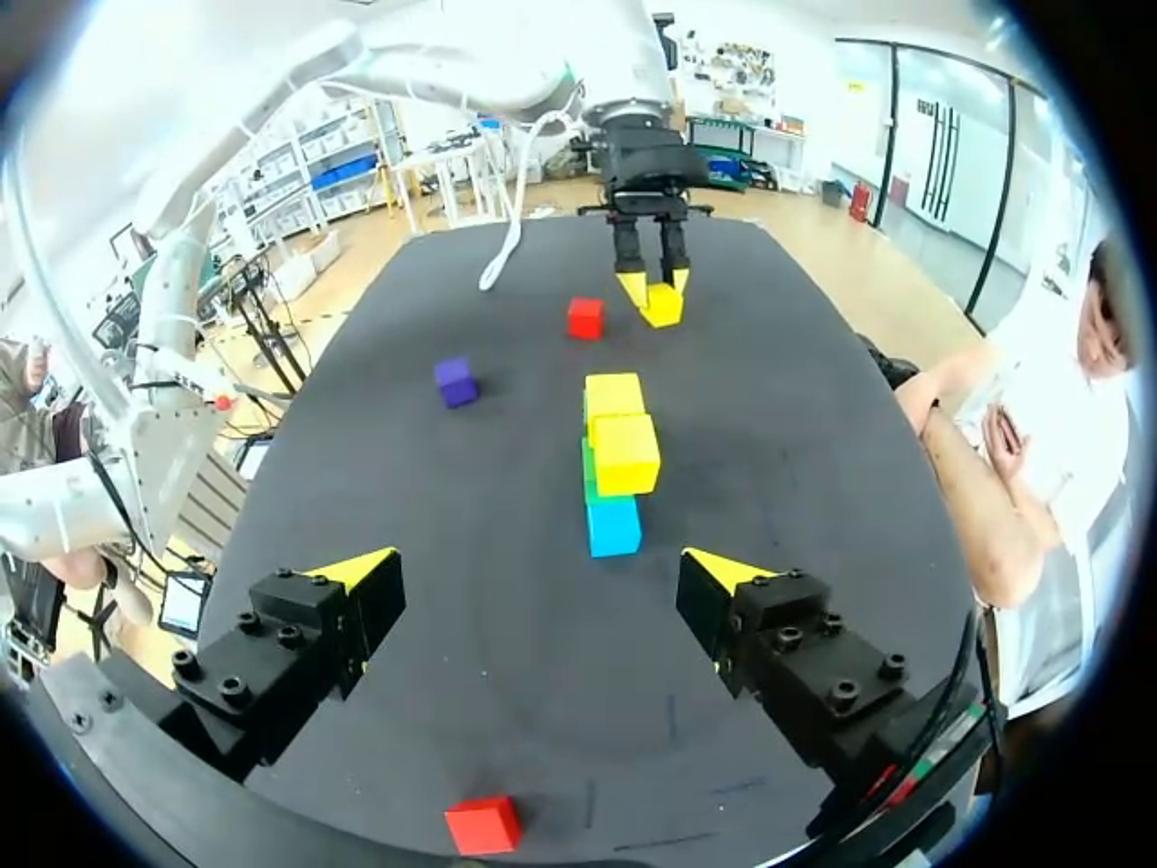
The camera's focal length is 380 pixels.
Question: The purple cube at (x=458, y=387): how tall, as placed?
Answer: 3 cm

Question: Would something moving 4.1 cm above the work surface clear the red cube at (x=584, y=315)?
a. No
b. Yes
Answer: b

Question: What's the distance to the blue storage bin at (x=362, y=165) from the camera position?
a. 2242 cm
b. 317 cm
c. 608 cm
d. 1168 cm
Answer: b

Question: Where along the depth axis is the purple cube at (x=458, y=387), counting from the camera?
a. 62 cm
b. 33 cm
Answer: b

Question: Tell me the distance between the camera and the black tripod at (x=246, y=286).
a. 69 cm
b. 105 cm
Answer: b

